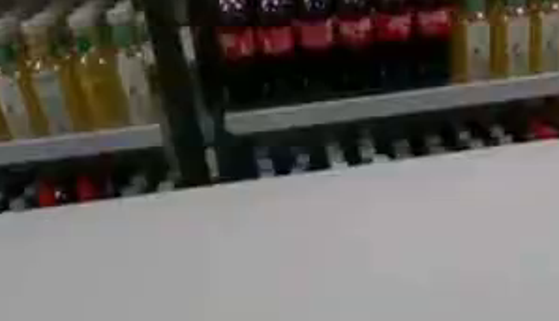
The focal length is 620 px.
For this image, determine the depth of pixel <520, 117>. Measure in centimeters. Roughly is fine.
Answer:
132 cm
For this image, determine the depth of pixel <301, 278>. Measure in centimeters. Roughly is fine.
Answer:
48 cm
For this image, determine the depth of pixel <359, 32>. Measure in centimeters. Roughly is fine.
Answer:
113 cm
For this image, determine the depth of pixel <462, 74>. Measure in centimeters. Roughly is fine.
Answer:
115 cm
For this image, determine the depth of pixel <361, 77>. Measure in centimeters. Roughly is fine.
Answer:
117 cm
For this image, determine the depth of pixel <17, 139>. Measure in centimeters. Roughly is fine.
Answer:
121 cm
